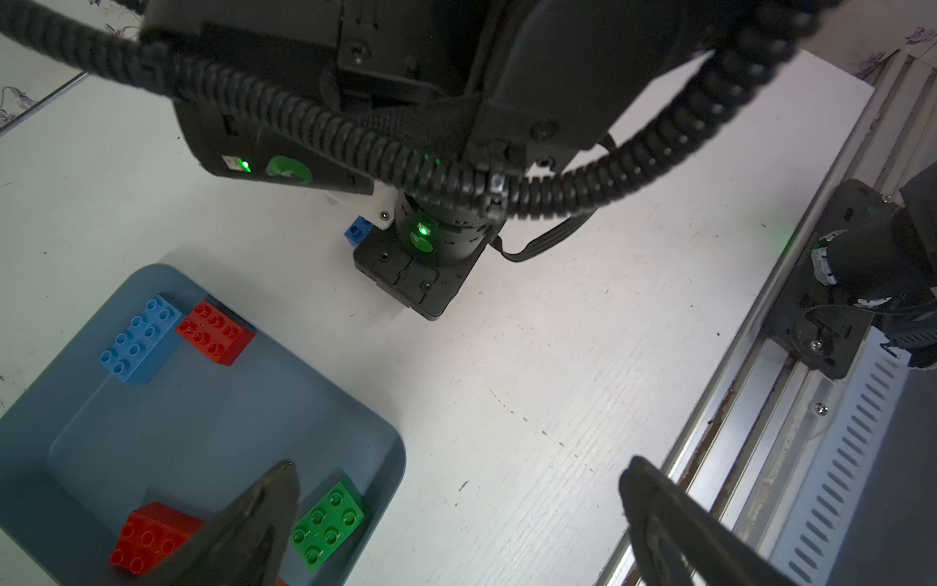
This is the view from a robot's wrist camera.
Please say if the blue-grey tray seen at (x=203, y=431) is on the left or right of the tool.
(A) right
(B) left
(B) left
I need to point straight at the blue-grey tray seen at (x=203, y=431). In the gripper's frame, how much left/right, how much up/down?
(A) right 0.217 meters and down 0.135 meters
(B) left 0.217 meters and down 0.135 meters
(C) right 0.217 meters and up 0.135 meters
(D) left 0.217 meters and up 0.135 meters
(B) left 0.217 meters and down 0.135 meters
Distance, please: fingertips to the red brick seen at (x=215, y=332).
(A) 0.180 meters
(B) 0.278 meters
(B) 0.278 meters
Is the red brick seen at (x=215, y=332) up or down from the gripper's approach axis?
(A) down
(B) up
(A) down
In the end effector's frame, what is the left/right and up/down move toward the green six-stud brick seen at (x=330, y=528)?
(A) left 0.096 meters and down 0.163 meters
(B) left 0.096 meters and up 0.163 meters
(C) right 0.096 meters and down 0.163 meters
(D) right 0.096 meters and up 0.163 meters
(A) left 0.096 meters and down 0.163 meters
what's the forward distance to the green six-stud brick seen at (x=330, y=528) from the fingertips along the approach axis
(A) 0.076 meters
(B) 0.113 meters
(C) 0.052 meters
(A) 0.076 meters
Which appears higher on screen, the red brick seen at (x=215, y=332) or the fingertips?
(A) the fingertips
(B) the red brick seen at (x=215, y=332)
(B) the red brick seen at (x=215, y=332)
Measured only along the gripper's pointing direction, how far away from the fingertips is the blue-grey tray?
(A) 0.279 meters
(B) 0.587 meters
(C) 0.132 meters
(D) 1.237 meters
(C) 0.132 meters
